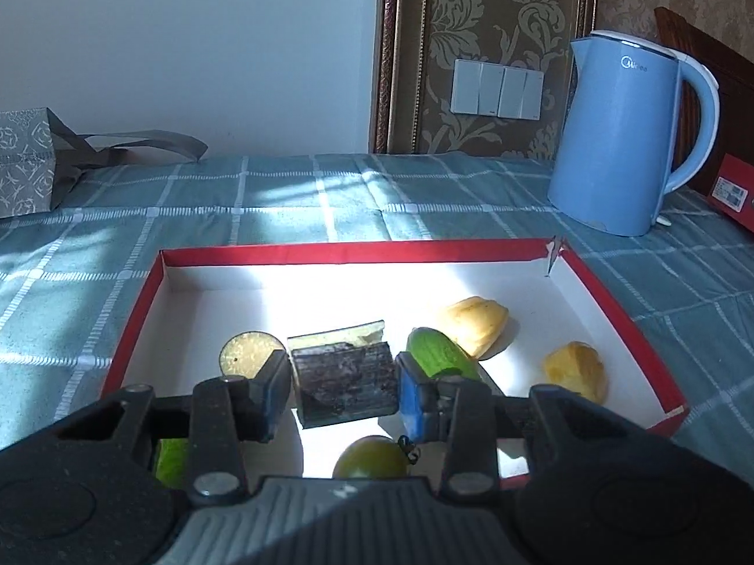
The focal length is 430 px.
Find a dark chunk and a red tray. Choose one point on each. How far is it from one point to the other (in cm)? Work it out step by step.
Dark chunk: pixel (345, 384), depth ~ 13.2 cm
Red tray: pixel (619, 318), depth ~ 25.3 cm
Difference in the image plane ~ 18.9 cm
Depth difference = 25.3 - 13.2 = 12.1 cm
Total distance = sqrt(difference in the image plane**2 + depth difference**2) = sqrt(18.9**2 + 12.1**2) = 22.4 cm
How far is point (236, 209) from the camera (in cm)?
42.6
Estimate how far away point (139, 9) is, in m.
0.55
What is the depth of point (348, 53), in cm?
62.4
